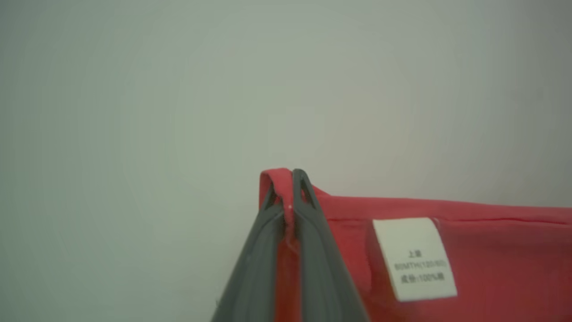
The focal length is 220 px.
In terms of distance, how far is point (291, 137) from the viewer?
30.2 centimetres

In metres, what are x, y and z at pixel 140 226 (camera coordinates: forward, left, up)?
(0.199, 0.136, -0.053)

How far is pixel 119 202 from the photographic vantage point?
194 millimetres

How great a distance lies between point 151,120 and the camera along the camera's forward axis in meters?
0.27

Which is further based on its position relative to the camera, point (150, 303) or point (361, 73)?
point (361, 73)

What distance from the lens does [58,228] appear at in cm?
18.3

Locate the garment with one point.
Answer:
(500, 255)

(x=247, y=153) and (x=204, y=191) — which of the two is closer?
(x=204, y=191)

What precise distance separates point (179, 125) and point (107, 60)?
13.0 cm

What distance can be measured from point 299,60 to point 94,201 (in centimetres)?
29.1

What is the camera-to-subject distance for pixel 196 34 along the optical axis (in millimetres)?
288

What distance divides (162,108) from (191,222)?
0.15 metres

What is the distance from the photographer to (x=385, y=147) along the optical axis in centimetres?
33.5

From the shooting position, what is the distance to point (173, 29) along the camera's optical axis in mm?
282

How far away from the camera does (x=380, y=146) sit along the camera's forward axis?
0.33m

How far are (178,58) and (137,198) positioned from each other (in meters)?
0.20

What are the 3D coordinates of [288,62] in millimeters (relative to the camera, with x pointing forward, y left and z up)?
(303, -4, 153)

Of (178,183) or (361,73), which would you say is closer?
(178,183)
